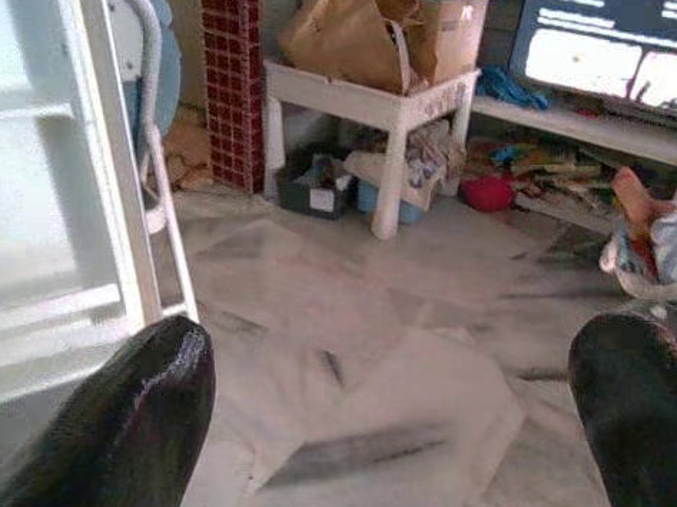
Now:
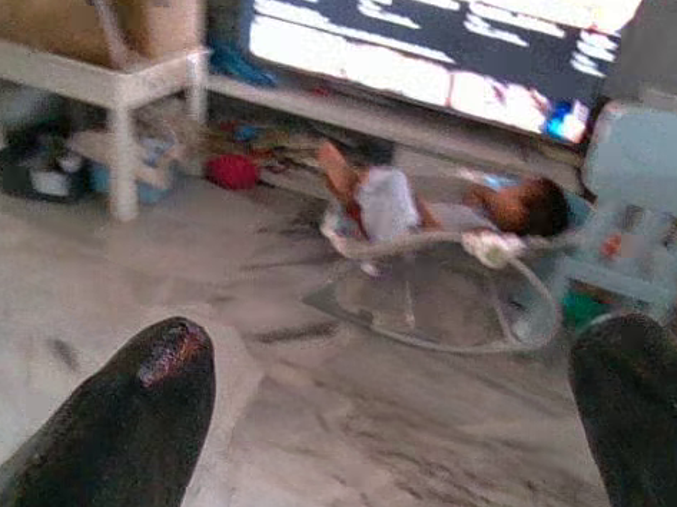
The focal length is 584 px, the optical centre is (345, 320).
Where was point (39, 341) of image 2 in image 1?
[312, 351]
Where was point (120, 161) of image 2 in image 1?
[390, 181]
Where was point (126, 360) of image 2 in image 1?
on the gripper
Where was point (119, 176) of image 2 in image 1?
[386, 196]
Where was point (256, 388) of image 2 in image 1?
[518, 430]
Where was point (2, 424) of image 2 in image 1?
[281, 428]
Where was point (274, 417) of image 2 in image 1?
[539, 465]
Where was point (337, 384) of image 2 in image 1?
hidden
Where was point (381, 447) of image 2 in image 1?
out of view
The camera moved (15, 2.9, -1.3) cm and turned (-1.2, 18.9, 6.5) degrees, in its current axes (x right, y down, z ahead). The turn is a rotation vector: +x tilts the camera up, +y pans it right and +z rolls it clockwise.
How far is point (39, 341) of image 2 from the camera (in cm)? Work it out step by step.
In image 1: (312, 351)
Lens distortion: small
Corrected for the turn = (312, 351) rotated by (1.2, -18.9, -6.5) degrees = (112, 356)
Disparity in x = 112 - 39 = 73 px
Pixels from centre = 112 - 345 = -233 px
Depth = (focal length * move right - pixels from centre * move ahead) / disparity = (584 * 15 - (-233) * (-1.3)) / 73 = (8760 - 302.9) / 73 = 8457.1 / 73 = 115.9 cm
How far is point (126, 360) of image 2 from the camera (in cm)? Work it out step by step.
In image 1: it moves with the camera, so can't triangulate
Depth ≈ 8.7 cm
